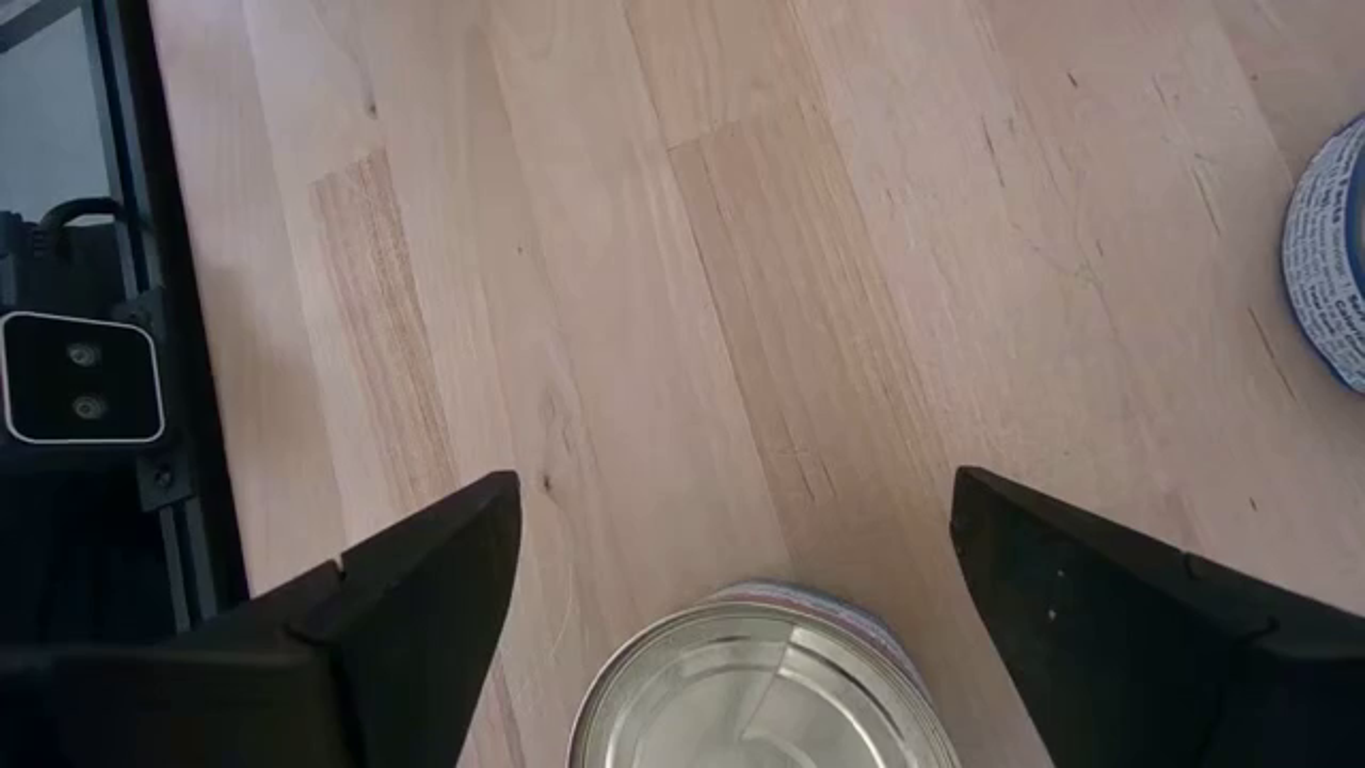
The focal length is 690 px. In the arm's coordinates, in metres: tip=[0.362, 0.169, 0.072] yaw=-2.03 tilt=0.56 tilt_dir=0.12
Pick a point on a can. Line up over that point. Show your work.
Can: at (764, 681)
Where the gripper would land: (814, 480)
Gap right in the image: about -0.005 m
Gap up in the image: about -0.042 m
Image right, in the arm's axes = (cos(yaw), sin(yaw)) = (cos(-2.03), sin(-2.03)) = (-0.443, -0.896)
Image up, in the arm's axes = (-sin(yaw), cos(yaw)) = (0.896, -0.443)
Move = gap right * image right + gap up * image up = -0.005 * (-0.443, -0.896) + (-0.042) * (0.896, -0.443) = (-0.035, 0.023) m
Goal = tip + move = (0.362, 0.169) + (-0.035, 0.023) = (0.327, 0.192) m
Distance to move = sqrt((-0.035)^2 + 0.023^2) = 0.042 m
Already lined up (within 0.02 m)? 0.042 >= 0.02, so no
